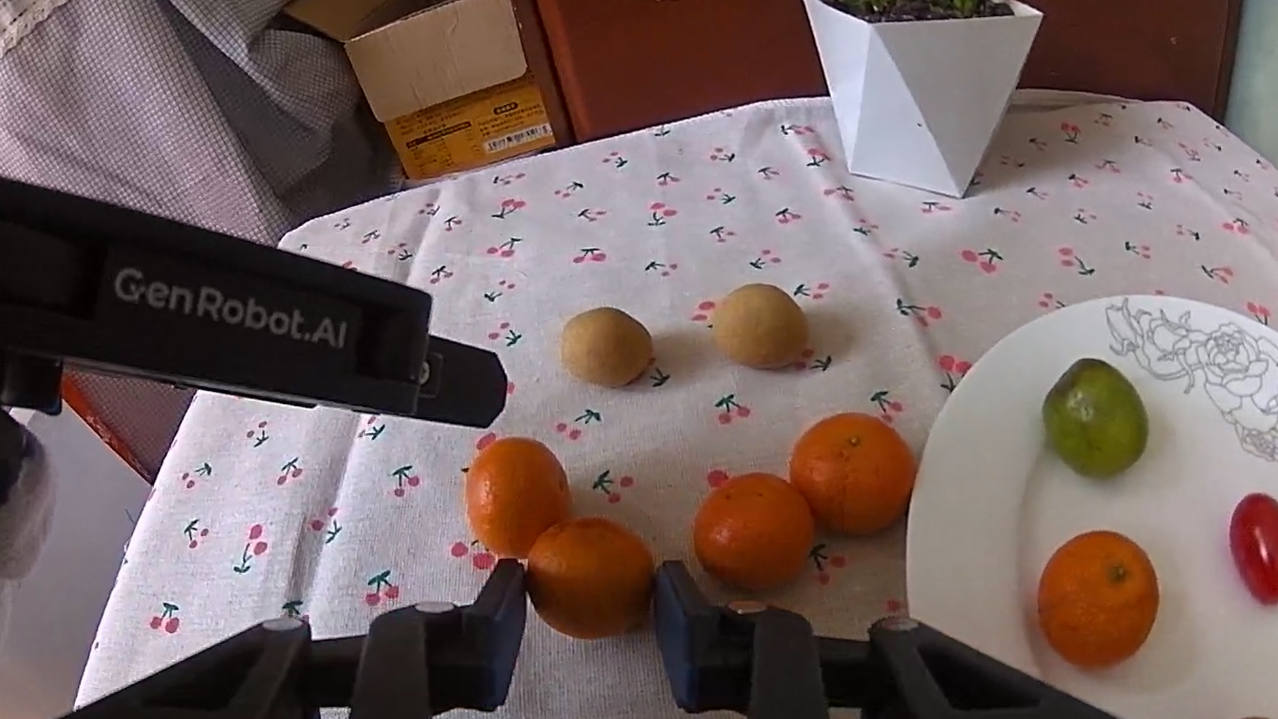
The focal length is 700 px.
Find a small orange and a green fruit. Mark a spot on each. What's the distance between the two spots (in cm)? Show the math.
Small orange: pixel (754, 529), depth ≈ 15.5 cm
Green fruit: pixel (1092, 411), depth ≈ 14.3 cm
Offset in the image plane ≈ 9.4 cm
Depth offset = 15.5 - 14.3 = 1.2 cm
Total distance = sqrt(offset in the image plane^2 + depth offset^2) = sqrt(9.4^2 + 1.2^2) = 9.5 cm
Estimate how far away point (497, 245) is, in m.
0.306
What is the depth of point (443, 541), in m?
0.200
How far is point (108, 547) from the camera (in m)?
0.354
